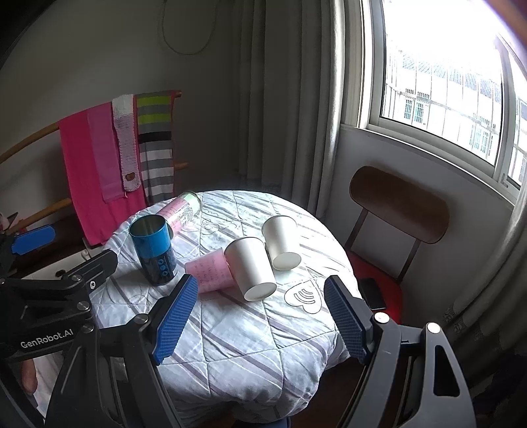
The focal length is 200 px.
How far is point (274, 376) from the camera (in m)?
0.205
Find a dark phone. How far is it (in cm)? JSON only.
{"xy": [368, 287], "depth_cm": 64.3}
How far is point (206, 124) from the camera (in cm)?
135.4
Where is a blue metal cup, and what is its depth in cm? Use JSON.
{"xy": [156, 244], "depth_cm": 27.7}
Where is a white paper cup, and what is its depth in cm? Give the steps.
Location: (246, 256)
Opposite edges: (239, 238), (263, 298)
Apparent size = sqrt((263 - 239)^2 + (298 - 238)^2) = 65 px
Physical size ≈ 10.1 cm
Depth = focal length * physical size / apparent size = 200 * 10.1 / 65 = 31.1 cm
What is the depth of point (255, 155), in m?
1.257
